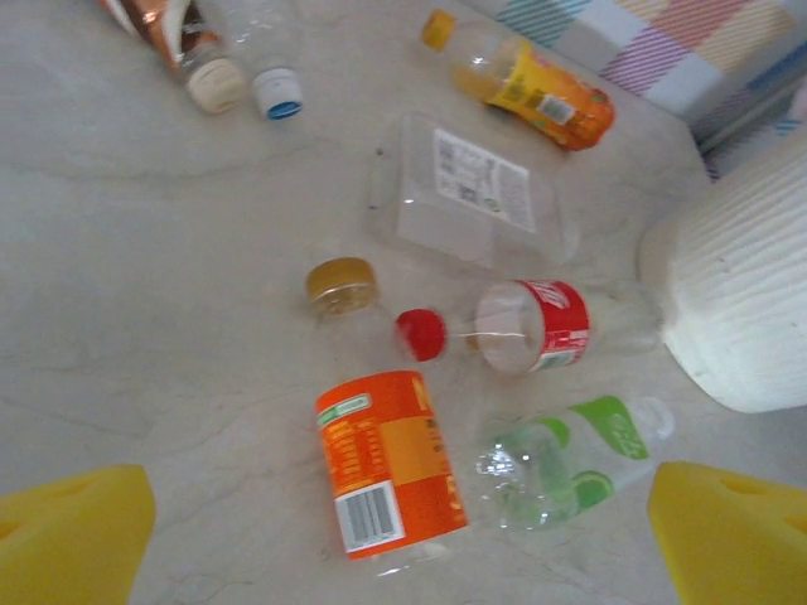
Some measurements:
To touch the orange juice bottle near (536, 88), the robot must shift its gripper 5 inches right, 2 inches up and 17 inches forward.
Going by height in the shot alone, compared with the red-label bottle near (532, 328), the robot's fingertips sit lower.
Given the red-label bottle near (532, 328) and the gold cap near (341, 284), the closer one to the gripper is the gold cap.
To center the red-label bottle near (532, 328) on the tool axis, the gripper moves 3 inches right and 3 inches down.
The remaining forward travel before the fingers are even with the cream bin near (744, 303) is 12 inches.
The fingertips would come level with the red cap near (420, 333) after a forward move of 7 inches.
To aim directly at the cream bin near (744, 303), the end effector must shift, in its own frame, down.
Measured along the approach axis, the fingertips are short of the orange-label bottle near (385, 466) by 4 inches.
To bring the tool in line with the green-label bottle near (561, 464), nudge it right.
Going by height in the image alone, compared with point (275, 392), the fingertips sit lower.
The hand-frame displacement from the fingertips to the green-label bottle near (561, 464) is 4 inches right, 5 inches down and 5 inches forward.
